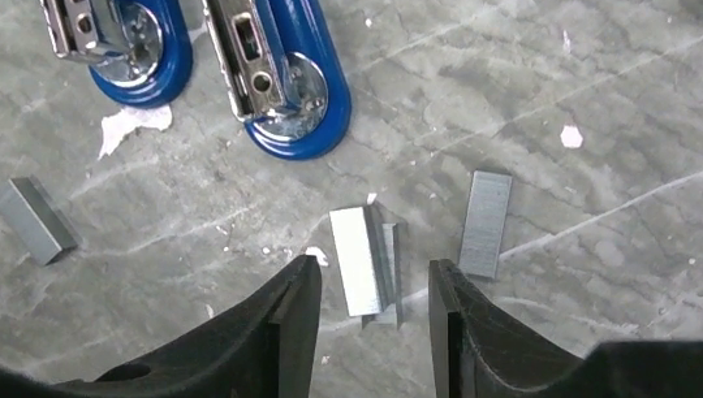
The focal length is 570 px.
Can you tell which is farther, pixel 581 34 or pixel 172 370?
pixel 581 34

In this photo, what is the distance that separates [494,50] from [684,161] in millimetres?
69

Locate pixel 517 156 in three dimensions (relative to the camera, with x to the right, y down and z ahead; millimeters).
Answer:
(54, -14, 181)

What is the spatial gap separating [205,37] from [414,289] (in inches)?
4.49

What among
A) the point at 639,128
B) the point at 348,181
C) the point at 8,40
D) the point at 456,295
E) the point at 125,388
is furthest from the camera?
the point at 8,40

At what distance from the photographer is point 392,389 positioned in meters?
0.200

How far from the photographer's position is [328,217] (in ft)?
0.650

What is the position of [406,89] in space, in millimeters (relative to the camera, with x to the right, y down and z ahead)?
(19, -36, 187)

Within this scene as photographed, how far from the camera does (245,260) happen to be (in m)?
0.207

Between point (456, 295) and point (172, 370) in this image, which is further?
point (456, 295)

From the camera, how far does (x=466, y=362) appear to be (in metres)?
0.079

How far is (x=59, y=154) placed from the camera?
220 millimetres

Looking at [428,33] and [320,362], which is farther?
[320,362]

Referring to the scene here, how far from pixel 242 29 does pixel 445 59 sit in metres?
0.064

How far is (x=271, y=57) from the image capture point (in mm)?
164

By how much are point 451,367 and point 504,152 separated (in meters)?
0.101

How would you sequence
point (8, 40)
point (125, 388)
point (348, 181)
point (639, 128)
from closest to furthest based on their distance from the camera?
point (125, 388) < point (639, 128) < point (348, 181) < point (8, 40)

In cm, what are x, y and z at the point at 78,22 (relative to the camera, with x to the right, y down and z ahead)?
(-8.2, -5.3, 17.7)

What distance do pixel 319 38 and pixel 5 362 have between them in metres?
0.182

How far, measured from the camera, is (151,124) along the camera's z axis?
21.0 centimetres

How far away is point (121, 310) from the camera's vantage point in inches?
8.70

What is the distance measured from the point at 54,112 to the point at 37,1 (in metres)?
0.040

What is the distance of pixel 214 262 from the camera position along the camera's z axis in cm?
21.0
